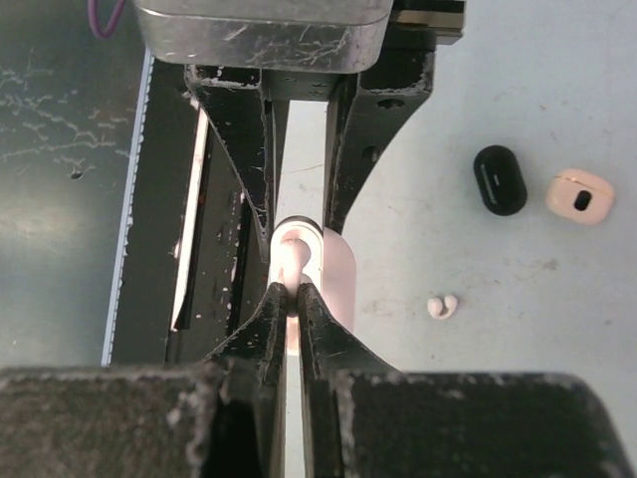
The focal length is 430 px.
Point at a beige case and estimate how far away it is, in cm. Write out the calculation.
Pixel: (580, 194)
Endpoints: (571, 219), (589, 174)
Size in pixels = sqrt((589 - 571)^2 + (219 - 174)^2) = 48 px
Real size ≈ 4.3 cm
Depth = focal length * real size / size in pixels = 430 * 4.3 / 48 = 38.5 cm
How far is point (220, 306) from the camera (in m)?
0.43
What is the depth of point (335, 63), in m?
0.07
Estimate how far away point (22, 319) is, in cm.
45.6
